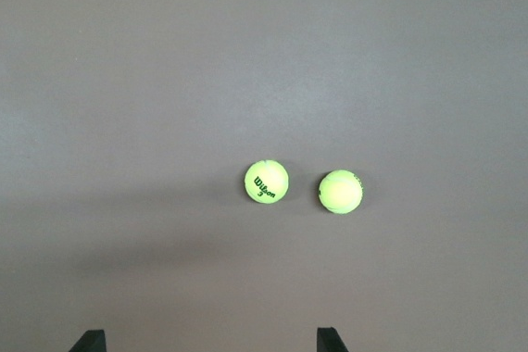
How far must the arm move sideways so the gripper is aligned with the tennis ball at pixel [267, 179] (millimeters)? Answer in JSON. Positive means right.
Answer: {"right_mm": 61}
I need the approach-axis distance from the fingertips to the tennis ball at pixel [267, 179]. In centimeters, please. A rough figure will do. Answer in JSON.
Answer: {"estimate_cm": 37}
